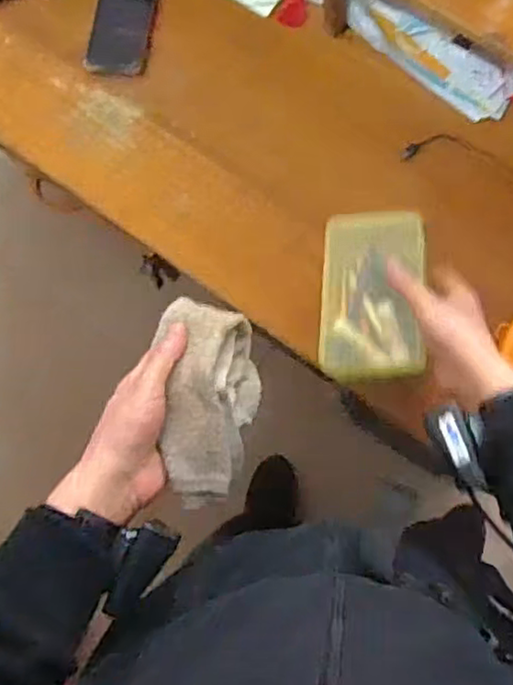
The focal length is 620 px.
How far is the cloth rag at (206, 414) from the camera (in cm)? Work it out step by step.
Edges: (182, 297), (198, 506)
Actual size ≈ 18.9 cm
Size in the image = √((198 - 182)² + (506 - 297)²) = 210 px
Distance from the camera = focal length × actual size / size in the image = 620 × 18.9 / 210 = 55.8 cm
